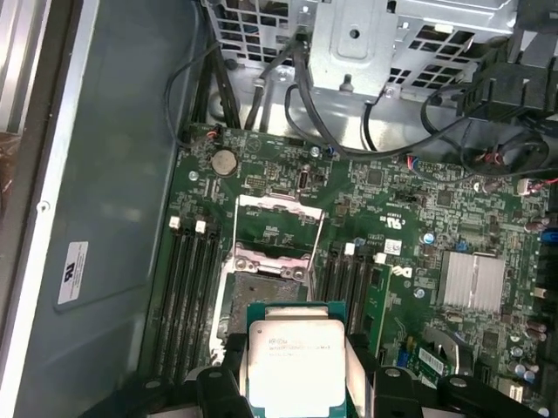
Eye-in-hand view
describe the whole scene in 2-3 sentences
An open computer chassis is seen from above, with a green motherboard, black memory slots, a silvery finned heatsink on the right and dark cables running across the top. A CPU is held in black gripper jaws at the bottom, near an open socket with its metal frame raised. A plain grey metal panel with a small white label fills the left side.
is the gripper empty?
No, it's holding a CPU.
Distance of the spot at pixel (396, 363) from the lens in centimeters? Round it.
27 centimetres.
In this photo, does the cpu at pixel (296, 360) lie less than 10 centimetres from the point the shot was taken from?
No.
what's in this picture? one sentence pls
A gripper holds a CPU over a green motherboard inside an open metal computer chassis.
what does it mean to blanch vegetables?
Boil briefly, then chill in ice water
